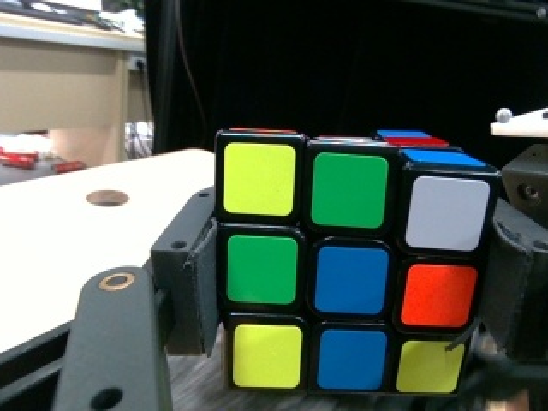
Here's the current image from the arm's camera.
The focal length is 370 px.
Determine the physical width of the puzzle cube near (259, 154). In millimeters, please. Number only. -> 19
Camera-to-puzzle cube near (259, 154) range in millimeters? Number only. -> 81
